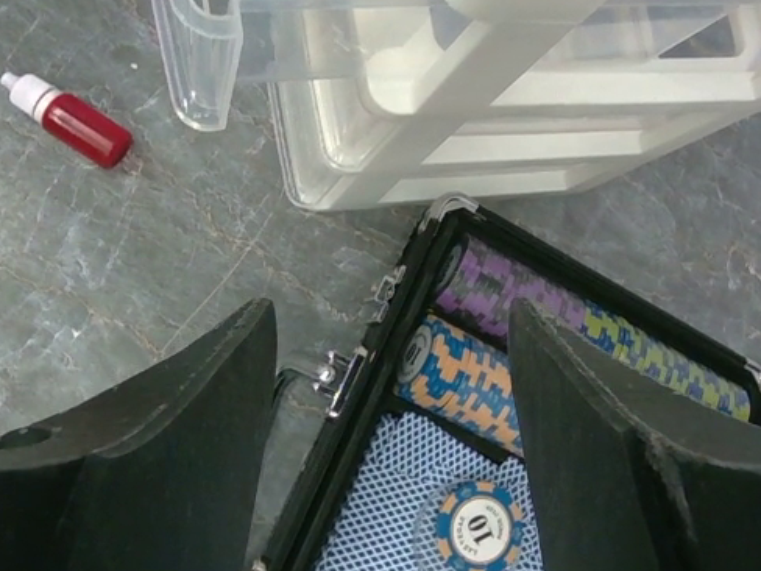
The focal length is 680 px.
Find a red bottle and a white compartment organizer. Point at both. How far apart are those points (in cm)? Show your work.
Red bottle: pixel (60, 111), depth: about 29.3 cm
White compartment organizer: pixel (501, 25), depth: about 15.7 cm
Difference across the image: about 17.2 cm
Depth difference = 29.3 - 15.7 = 13.6 cm
Distance = sqrt(difference across the image^2 + depth difference^2) = sqrt(17.2^2 + 13.6^2) = 21.9 cm
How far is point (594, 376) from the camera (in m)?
0.097
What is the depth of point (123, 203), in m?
0.311
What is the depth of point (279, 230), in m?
0.330
